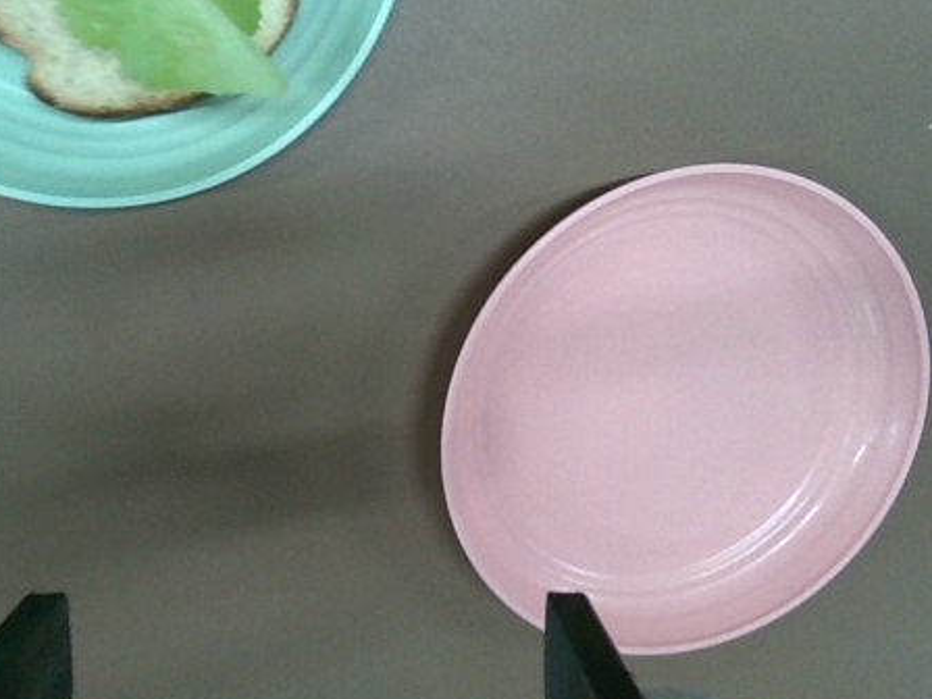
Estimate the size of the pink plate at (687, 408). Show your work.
Physical size ≈ 19.6 cm
Opposite edges: (497, 597), (870, 223)
Size in pixels = sqrt((870 - 497)^2 + (597 - 223)^2) = 528 px
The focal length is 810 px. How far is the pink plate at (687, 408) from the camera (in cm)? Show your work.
Distance = focal length * physical size / size in pixels = 810 * 19.6 / 528 = 30.1 cm
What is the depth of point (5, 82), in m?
0.25
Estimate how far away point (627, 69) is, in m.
0.29
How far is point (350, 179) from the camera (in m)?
0.29
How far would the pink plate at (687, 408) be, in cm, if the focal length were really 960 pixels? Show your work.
Distance = focal length * physical size / size in pixels = 960 * 19.6 / 528 = 35.6 cm
